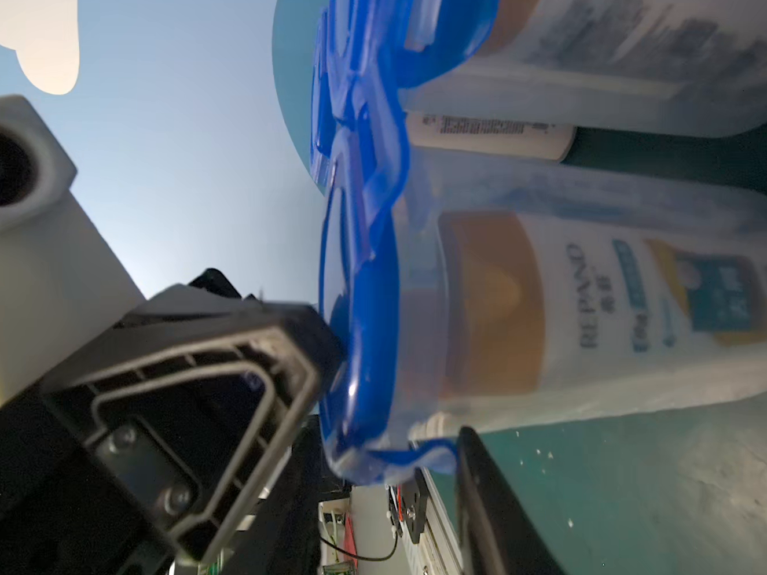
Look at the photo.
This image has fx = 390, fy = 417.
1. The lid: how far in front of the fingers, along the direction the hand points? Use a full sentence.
For the fingertips to be even with the lid, the arm must advance 2.8 cm.
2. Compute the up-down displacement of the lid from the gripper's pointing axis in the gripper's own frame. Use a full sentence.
In the gripper's frame, the lid sits relative to its pointing line, up or down, at 9.0 cm up.
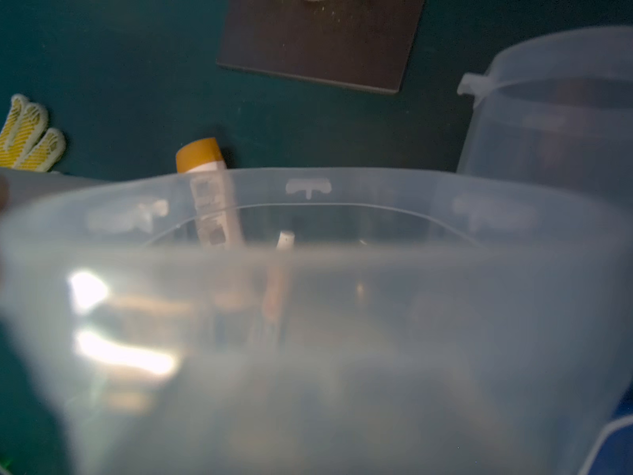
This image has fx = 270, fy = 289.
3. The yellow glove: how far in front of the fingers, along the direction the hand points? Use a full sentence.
For the fingertips to be even with the yellow glove, the arm must advance 24.6 cm.
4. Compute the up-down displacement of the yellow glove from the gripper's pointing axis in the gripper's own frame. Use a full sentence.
In the gripper's frame, the yellow glove sits relative to its pointing line, up or down, at 1.7 cm up.
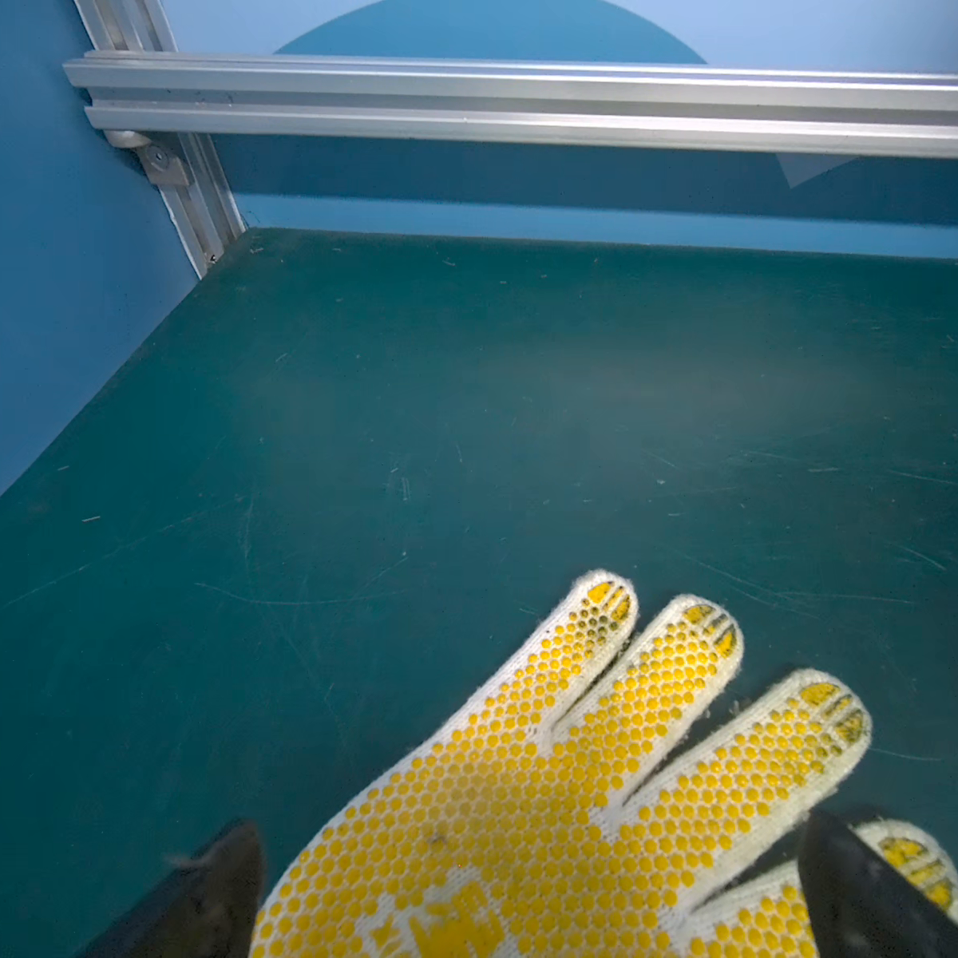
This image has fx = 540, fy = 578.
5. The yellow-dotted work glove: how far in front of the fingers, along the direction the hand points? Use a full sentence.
For the fingertips to be even with the yellow-dotted work glove, the arm must advance 3.1 cm.
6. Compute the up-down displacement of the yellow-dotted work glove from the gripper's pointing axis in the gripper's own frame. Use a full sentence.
In the gripper's frame, the yellow-dotted work glove sits relative to its pointing line, up or down, at 5.0 cm down.
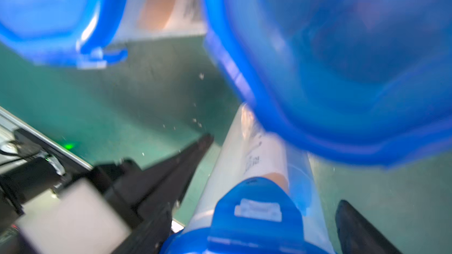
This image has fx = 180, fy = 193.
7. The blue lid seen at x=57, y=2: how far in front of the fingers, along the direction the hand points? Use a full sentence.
For the fingertips to be even with the blue lid seen at x=57, y=2, the arm must advance 1.2 cm.
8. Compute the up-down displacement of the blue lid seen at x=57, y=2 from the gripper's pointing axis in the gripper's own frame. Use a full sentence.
In the gripper's frame, the blue lid seen at x=57, y=2 sits relative to its pointing line, up or down, at 9.1 cm up.
